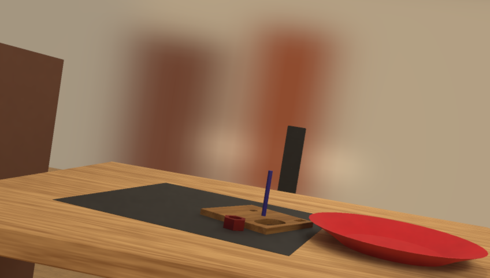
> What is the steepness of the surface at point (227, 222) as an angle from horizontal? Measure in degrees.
89
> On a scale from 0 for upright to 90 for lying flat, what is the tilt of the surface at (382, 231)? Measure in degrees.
69
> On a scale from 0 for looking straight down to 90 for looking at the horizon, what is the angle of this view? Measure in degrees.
88
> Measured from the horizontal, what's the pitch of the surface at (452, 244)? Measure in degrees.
26
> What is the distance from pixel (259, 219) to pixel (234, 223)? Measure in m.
0.06
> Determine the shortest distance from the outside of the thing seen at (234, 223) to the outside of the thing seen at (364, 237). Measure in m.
0.08
